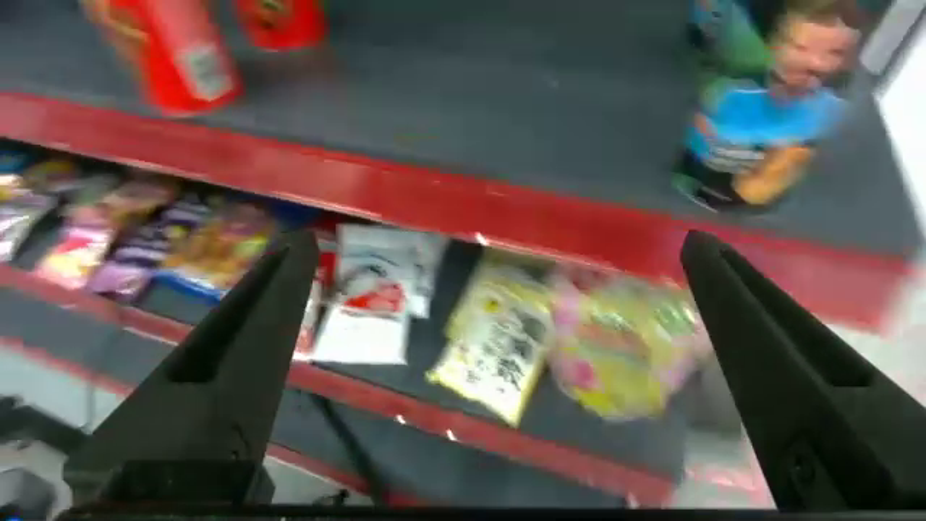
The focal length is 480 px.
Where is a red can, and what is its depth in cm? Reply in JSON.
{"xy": [284, 22], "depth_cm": 38.5}
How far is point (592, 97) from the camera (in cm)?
32.1
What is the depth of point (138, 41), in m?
0.31
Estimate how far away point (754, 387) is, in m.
0.09
